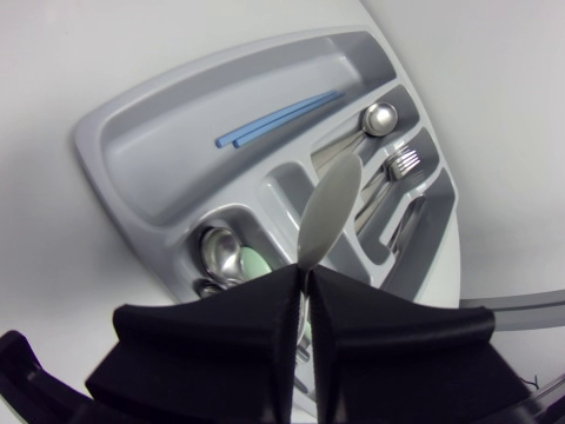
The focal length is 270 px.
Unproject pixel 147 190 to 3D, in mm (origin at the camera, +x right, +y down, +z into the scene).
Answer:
(-91, -13, 163)

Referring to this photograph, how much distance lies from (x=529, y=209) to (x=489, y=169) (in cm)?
14.8

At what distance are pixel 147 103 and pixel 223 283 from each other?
125mm

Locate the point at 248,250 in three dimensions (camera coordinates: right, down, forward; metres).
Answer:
(-0.023, 0.026, 0.183)

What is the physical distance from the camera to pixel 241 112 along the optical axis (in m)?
0.216

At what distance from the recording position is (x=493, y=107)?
38.8 centimetres

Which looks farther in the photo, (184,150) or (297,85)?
(297,85)

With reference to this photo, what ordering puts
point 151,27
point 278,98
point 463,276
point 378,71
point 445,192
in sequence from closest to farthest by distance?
point 151,27
point 278,98
point 378,71
point 445,192
point 463,276

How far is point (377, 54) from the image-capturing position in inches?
11.68

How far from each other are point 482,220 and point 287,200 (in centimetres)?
59.1

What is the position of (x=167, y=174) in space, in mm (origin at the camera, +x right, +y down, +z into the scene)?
(-80, -25, 173)

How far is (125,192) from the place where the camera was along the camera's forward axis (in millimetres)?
154

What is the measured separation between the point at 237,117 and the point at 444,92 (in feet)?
1.569

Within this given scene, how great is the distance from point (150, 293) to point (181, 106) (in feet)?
0.438

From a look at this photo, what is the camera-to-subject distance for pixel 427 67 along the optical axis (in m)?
0.444

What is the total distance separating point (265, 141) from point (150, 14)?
0.168 metres

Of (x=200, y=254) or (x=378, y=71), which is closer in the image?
(x=200, y=254)

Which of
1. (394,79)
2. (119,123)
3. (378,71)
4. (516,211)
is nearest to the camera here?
(119,123)

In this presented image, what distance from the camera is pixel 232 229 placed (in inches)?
7.16

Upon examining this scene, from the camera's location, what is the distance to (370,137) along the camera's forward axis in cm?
31.4

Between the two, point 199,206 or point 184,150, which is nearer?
point 199,206

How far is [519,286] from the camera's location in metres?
0.519

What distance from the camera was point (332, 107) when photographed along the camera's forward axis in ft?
0.929
